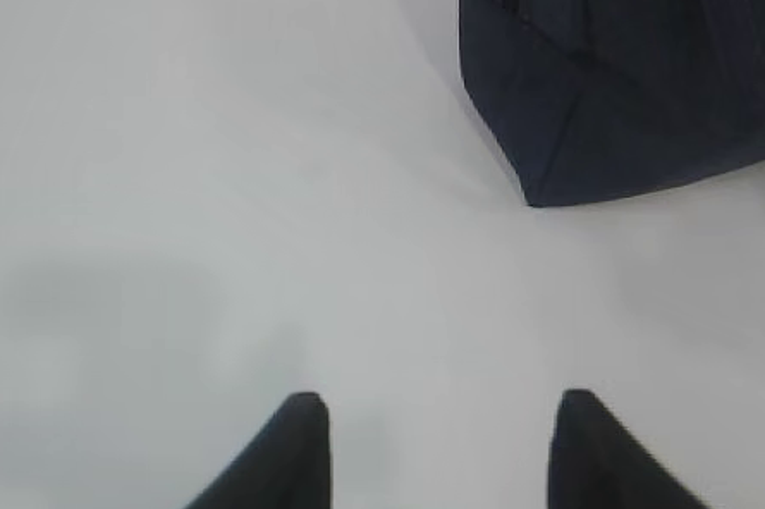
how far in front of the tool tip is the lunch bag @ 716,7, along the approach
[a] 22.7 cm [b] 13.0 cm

a

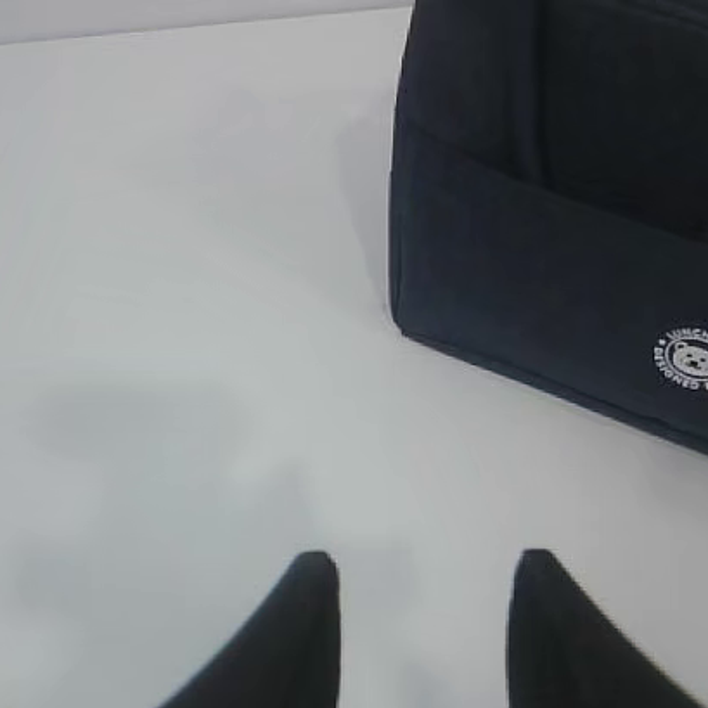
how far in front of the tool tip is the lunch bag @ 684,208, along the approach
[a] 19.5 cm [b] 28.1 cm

a

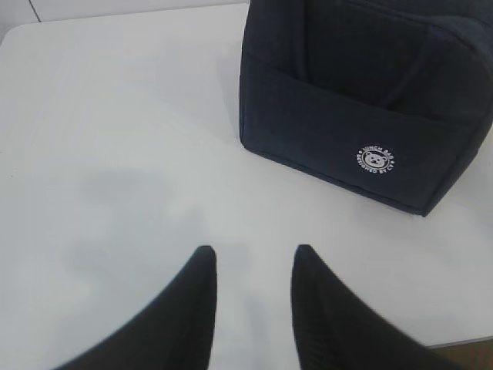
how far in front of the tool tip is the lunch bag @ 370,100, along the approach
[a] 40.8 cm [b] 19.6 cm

b

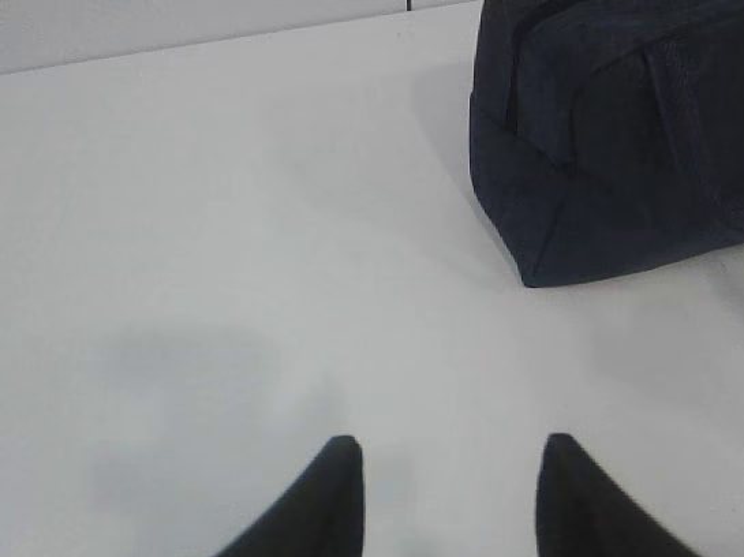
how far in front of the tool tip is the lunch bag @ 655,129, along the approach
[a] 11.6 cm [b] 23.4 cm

b

